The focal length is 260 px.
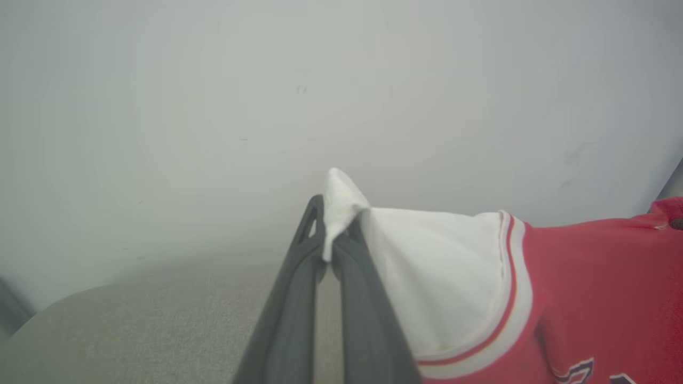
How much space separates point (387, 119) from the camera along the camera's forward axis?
52.5 cm

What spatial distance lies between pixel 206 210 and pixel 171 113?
209mm

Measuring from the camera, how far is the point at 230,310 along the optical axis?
1.087ft

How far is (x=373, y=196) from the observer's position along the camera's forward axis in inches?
23.61

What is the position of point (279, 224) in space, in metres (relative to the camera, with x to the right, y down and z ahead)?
(-0.138, 0.095, 0.599)

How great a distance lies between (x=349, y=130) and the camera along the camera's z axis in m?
0.52

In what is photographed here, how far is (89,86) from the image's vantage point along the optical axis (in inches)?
16.77

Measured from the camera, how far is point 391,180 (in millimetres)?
589

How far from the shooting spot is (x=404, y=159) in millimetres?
571

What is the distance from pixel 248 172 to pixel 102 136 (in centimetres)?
26.6

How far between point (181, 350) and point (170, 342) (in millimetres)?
18

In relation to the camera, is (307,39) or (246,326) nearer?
(246,326)

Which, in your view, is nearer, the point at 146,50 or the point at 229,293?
the point at 229,293

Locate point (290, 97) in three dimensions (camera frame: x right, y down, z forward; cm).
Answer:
(-9.1, -15.7, 48.0)

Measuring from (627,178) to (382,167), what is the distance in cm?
72.2

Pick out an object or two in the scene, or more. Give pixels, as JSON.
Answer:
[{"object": "white sleeve", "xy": [341, 198]}]

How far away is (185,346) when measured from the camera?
11.16 inches

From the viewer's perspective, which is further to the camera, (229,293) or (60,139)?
(60,139)
